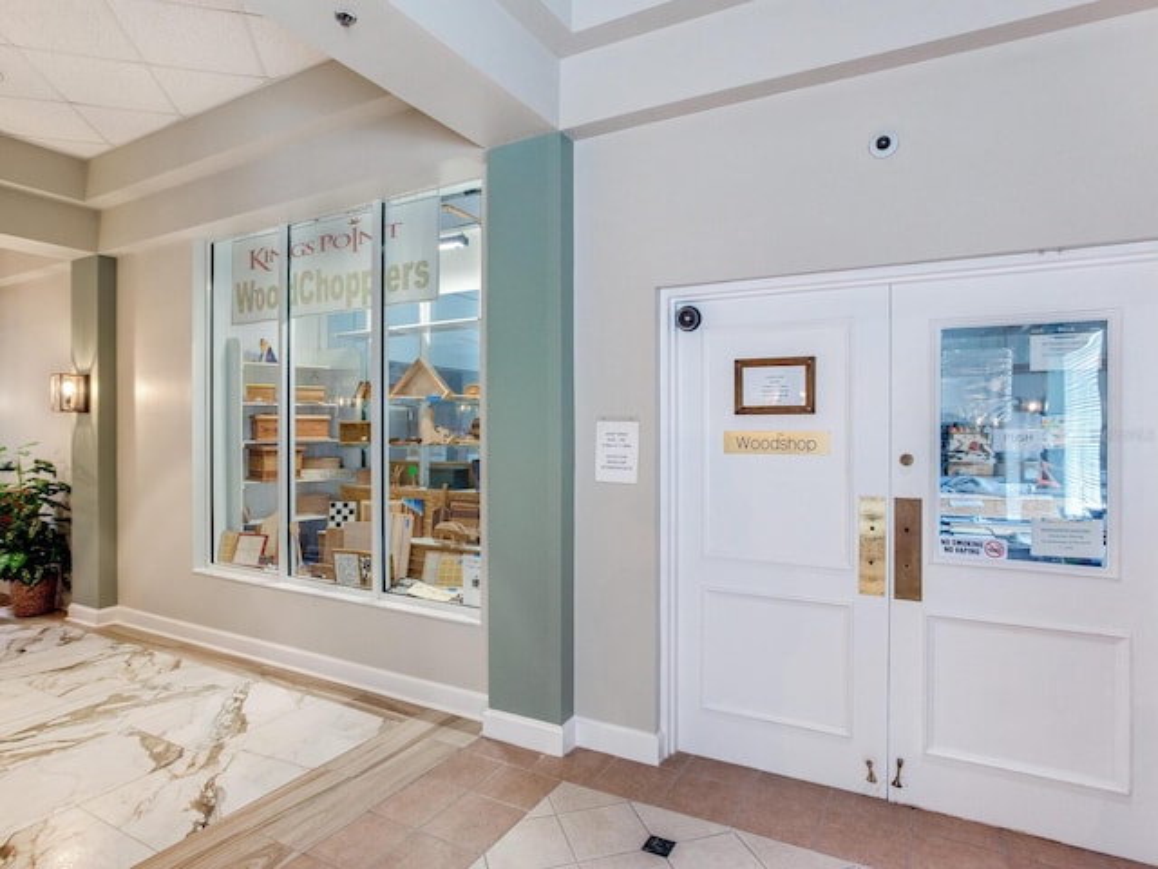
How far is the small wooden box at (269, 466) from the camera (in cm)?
448.0
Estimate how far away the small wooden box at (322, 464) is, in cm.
416.6
